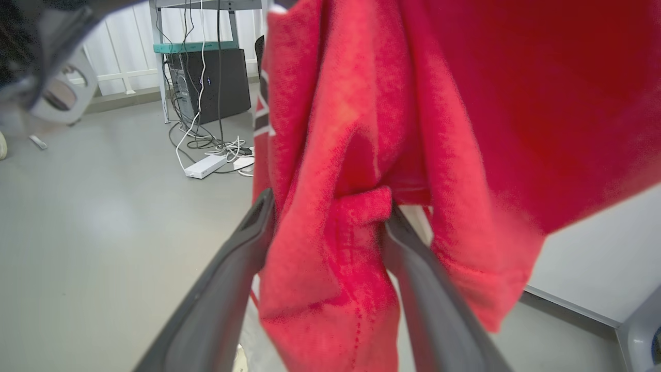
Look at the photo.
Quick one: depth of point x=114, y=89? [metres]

~2.063 metres

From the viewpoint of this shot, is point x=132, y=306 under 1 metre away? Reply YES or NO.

YES

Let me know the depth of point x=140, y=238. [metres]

~0.831 metres

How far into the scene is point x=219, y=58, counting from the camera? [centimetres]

~166.2 centimetres

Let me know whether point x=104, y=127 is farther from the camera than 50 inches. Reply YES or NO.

YES

